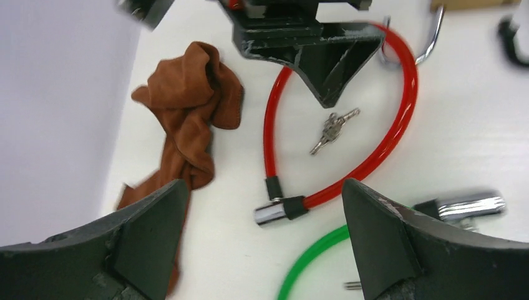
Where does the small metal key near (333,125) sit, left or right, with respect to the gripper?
Right
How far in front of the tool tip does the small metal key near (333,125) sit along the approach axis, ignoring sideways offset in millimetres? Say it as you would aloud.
One hundred twenty-nine millimetres
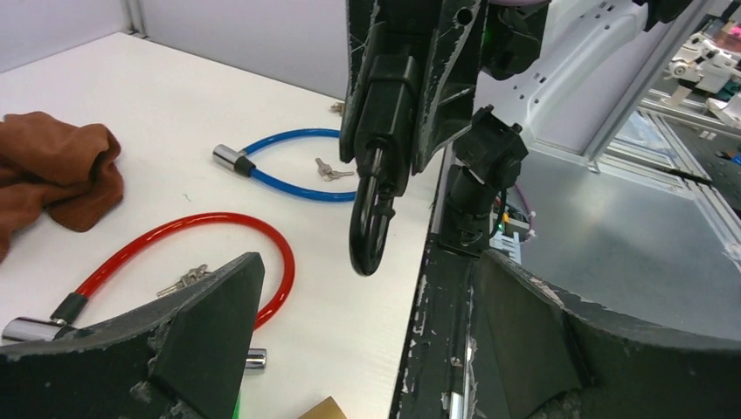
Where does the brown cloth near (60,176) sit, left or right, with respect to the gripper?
Left
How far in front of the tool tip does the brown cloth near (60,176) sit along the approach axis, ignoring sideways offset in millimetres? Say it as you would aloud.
Two hundred two millimetres
